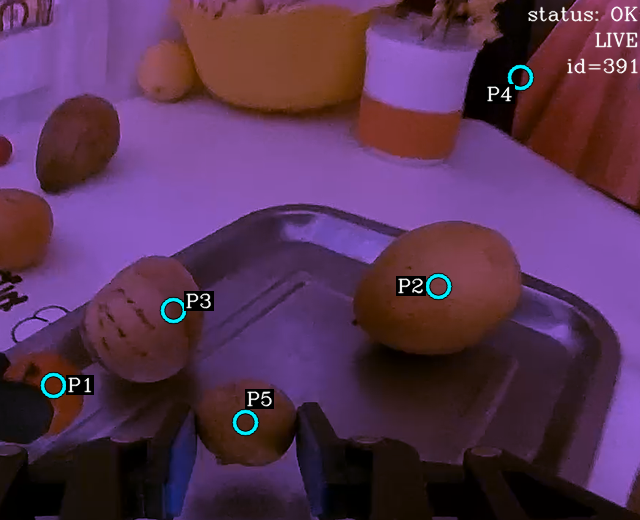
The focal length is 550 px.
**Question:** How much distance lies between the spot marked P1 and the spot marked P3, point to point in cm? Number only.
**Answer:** 4.9

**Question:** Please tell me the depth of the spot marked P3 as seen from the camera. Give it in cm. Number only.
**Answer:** 18.3

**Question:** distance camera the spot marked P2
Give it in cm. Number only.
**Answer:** 20.0

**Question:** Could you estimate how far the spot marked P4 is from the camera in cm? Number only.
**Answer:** 66.4

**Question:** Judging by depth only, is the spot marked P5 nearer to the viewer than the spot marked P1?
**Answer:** yes

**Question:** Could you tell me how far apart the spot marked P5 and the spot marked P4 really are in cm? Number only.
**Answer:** 66.9

